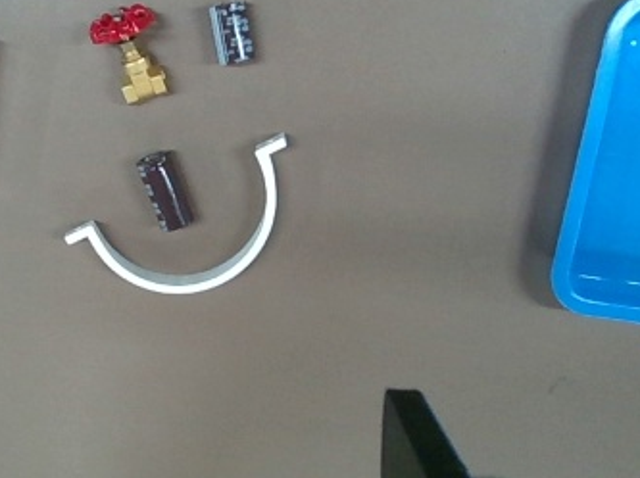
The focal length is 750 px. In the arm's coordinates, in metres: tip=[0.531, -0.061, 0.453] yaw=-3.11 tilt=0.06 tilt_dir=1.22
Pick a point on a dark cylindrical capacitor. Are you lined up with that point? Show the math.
Dark cylindrical capacitor: pixel (158, 169)
Going straight down, the gripper lands at: (209, 146)
Error right in the image ~ -0.041 m
Error up in the image ~ -0.016 m
Image right, in the arm's axes = (cos(yaw), sin(yaw)) = (cos(-3.11), sin(-3.11)) = (-1.000, -0.032)
Image up, in the arm's axes = (-sin(yaw), cos(yaw)) = (0.032, -1.000)
Move = error right * image right + error up * image up = -0.041 * (-1.000, -0.032) + (-0.016) * (0.032, -1.000) = (0.040, 0.017) m
Goal = tip + move = (0.531, -0.061) + (0.040, 0.017) = (0.571, -0.044) m
Distance to move = sqrt(0.040**2 + 0.017**2) = 0.043 m
Lined up (within 0.02 m)? 0.043 >= 0.02, so no
